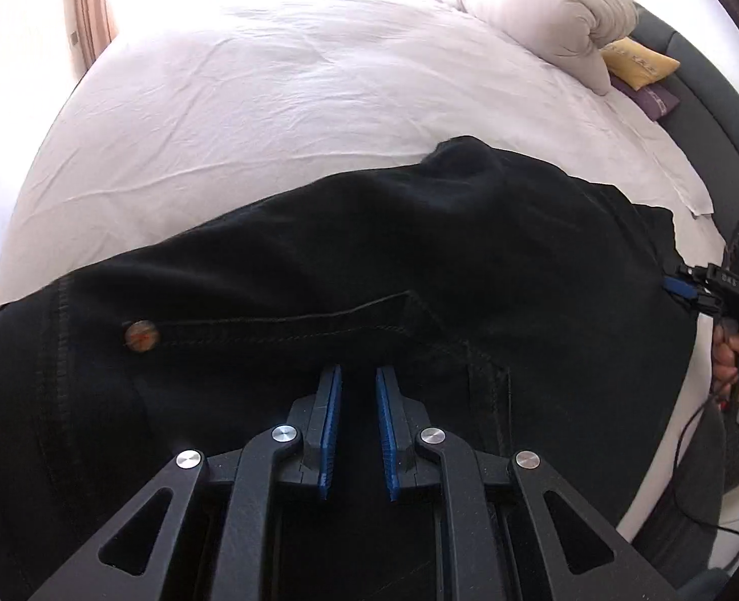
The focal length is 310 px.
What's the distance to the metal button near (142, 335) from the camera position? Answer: Depth: 102mm.
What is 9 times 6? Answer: 9 times 6 is 54.
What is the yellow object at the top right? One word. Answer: Pillow
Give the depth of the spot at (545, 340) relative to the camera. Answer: 151mm from the camera.
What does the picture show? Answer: A black garment is spread on a bed with pale bedding, with an open gripper above it and a second gripper holding its edge at the right.
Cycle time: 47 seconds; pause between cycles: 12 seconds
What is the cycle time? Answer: 47 seconds
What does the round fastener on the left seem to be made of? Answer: It seems to be made of copper-coloured metal.
